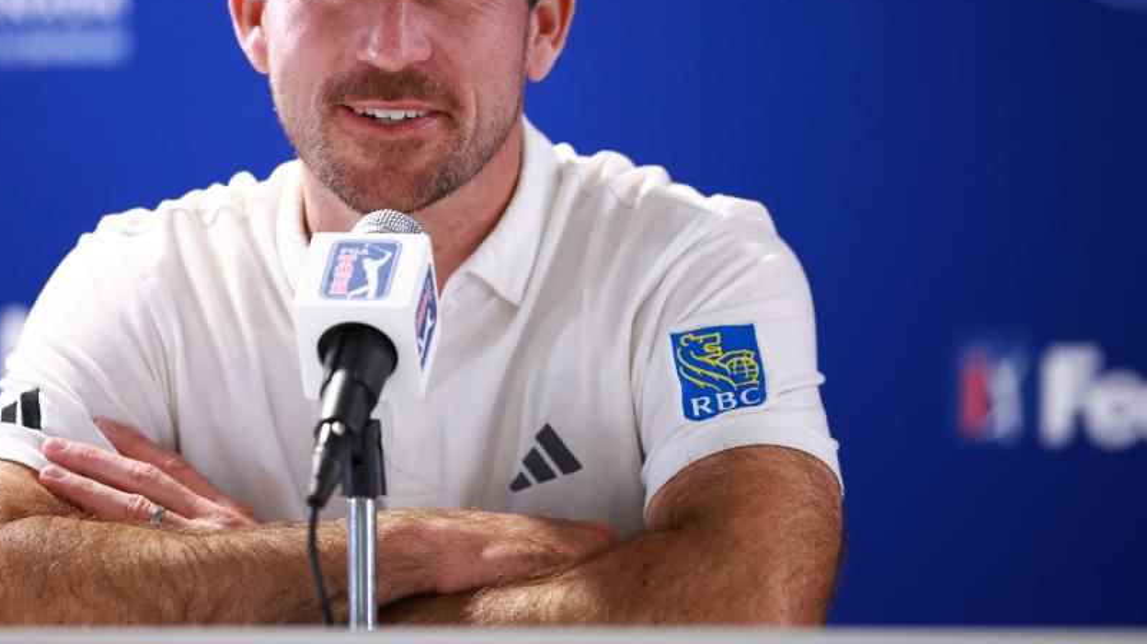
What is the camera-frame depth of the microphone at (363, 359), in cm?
550.2
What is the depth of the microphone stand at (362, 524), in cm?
546.9
